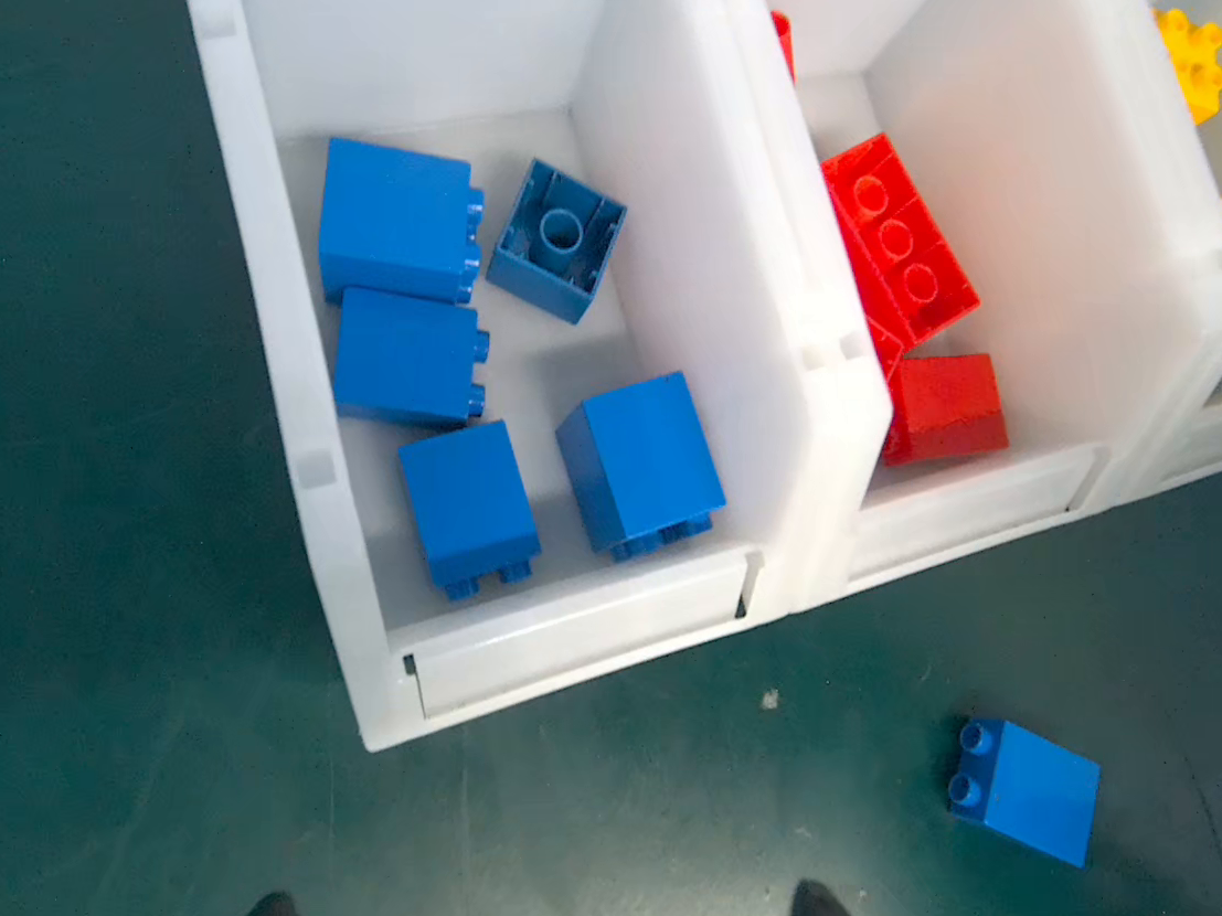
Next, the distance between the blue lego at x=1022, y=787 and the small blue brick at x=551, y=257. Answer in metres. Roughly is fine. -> I'd say 0.21 metres.
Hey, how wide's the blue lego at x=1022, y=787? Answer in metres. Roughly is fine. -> Something like 0.03 metres.
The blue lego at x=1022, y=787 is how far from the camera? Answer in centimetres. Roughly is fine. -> Around 23 centimetres.
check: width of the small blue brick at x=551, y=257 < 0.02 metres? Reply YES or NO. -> NO
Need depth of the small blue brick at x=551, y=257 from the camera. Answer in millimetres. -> Roughly 224 millimetres from the viewpoint.
